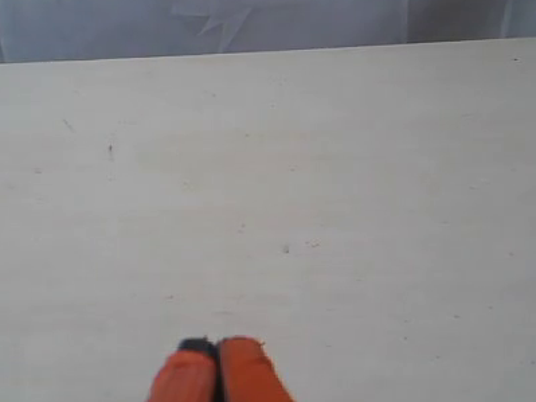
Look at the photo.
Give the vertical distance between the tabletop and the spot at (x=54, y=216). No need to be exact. 0 cm
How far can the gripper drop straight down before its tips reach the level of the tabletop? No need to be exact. 17 cm
